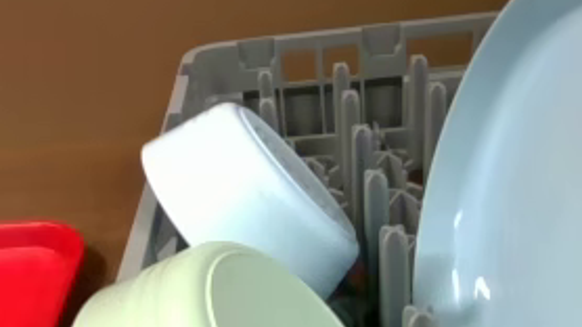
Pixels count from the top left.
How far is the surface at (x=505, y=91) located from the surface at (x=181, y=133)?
It's about 0.148 m.
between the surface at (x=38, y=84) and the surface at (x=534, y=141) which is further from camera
That's the surface at (x=38, y=84).
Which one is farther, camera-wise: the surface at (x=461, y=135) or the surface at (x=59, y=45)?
I'd go with the surface at (x=59, y=45).
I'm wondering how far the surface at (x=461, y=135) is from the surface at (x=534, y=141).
Around 0.038 m, point to point.
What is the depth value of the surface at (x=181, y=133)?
I'd estimate 0.315 m.
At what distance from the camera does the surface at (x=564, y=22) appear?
0.291 m from the camera.
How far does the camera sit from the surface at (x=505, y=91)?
Depth: 0.323 m.
